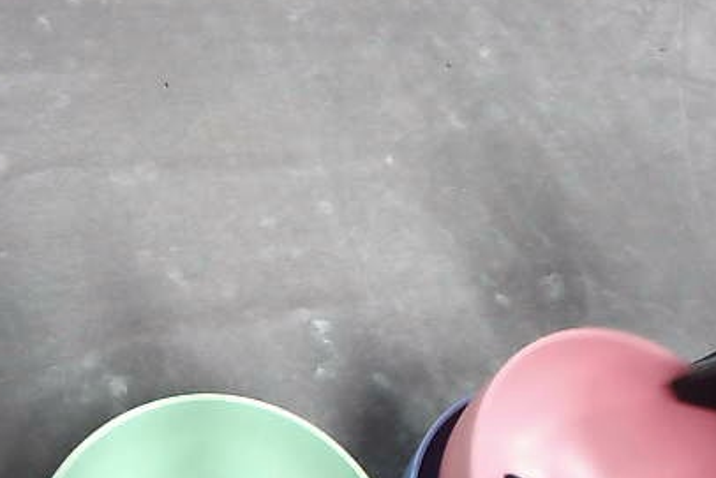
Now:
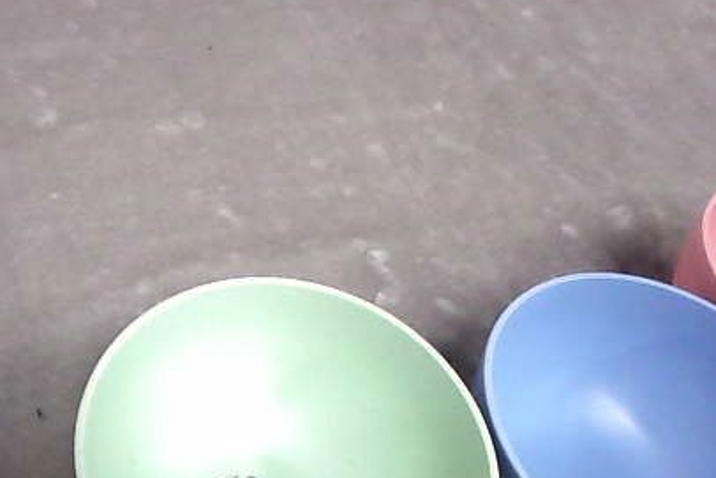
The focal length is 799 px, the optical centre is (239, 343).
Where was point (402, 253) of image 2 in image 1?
[344, 323]
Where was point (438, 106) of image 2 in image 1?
[389, 159]
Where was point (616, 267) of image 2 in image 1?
hidden
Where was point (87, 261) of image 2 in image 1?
[34, 330]
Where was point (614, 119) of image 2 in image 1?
[556, 177]
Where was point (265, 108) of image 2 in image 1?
[219, 157]
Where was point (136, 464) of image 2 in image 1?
out of view
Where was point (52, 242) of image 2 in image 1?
out of view
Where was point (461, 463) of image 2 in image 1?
out of view
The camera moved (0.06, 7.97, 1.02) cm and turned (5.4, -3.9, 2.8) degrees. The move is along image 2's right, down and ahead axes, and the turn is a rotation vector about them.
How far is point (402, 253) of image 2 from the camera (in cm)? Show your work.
Same point in image 1: (344, 323)
Lens distortion: small
Corrected for the turn = (344, 323) rotated by (-5.4, 3.9, -2.8) degrees = (401, 392)
Shift in y = 392 − 253 = 139 px
Pixels from centre = 392 − 343 = 49 px
Depth = (focal length × move down − pixels from centre × move ahead) / shift = (799 × 7.97 − 49 × 1.02) / 139 = (6368.03 − 49.98) / 139 = 6318.05 / 139 = 45.5 cm
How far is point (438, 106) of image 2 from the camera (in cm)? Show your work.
Same point in image 1: (389, 159)
Lens distortion: small
Corrected for the turn = (389, 159) rotated by (-5.4, 3.9, -2.8) degrees = (436, 226)
Shift in y = 226 − 106 = 120 px
Pixels from centre = 226 − 343 = -117 px
Depth = (focal length × move down − pixels from centre × move ahead) / shift = (799 × 7.97 − (-117) × 1.02) / 120 = (6368.03 − (-119.34)) / 120 = 6487.37 / 120 = 54.1 cm
